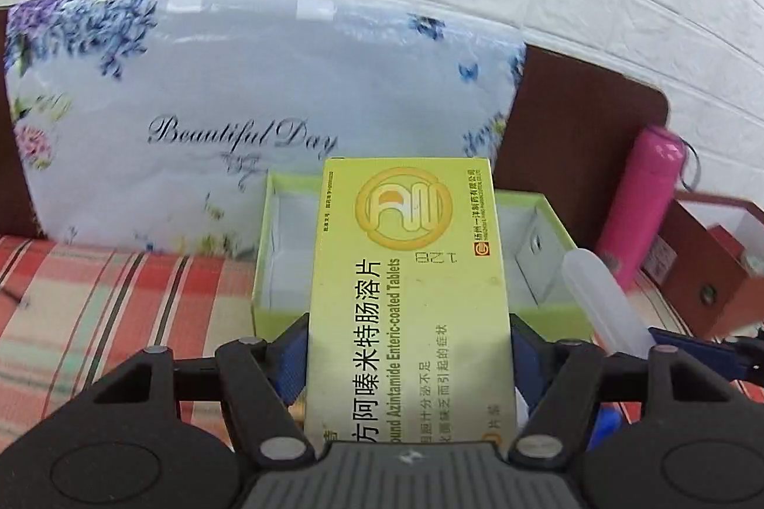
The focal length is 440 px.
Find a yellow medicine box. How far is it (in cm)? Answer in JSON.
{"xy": [408, 282], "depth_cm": 13.4}
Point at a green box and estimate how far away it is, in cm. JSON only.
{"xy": [557, 224], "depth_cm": 40.9}
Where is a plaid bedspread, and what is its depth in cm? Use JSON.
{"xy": [83, 306], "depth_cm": 30.6}
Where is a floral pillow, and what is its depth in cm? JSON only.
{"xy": [229, 101], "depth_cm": 33.4}
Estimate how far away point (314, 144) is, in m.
0.372
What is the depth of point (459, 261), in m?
0.137
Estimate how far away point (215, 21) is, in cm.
29.4
